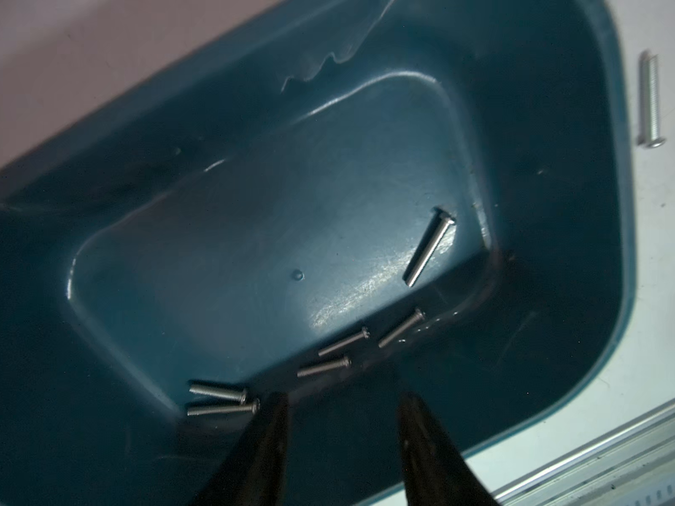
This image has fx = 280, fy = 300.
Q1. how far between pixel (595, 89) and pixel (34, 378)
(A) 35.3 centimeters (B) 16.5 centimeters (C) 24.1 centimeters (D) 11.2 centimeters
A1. C

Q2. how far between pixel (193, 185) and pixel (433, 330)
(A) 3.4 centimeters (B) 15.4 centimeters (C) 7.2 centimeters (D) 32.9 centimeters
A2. B

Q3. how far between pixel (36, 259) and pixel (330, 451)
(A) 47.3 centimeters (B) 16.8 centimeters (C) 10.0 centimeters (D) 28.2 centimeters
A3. B

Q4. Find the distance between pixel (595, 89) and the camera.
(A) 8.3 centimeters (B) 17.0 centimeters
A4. A

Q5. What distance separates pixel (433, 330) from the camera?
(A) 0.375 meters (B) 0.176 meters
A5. B

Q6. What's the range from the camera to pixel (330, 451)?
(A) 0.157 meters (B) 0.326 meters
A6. A

